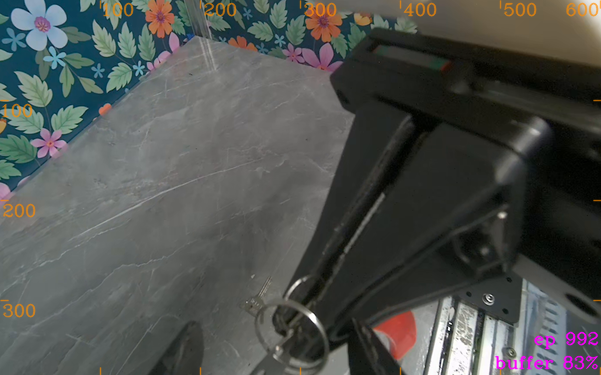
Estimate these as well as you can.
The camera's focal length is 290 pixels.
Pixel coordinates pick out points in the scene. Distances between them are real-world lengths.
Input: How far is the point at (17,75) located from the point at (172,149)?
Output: 29.0 centimetres
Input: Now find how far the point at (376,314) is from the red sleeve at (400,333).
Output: 10.3 centimetres
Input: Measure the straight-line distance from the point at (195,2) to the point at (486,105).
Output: 85.3 centimetres
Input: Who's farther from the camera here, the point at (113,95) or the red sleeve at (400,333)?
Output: The point at (113,95)
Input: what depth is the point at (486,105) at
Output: 7.7 centimetres
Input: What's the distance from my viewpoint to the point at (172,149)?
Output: 53.9 centimetres
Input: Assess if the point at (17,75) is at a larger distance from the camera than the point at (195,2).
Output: No
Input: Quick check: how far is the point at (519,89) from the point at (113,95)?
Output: 76.4 centimetres
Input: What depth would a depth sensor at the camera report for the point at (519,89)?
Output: 7.8 centimetres
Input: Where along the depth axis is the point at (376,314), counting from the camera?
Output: 10.2 centimetres
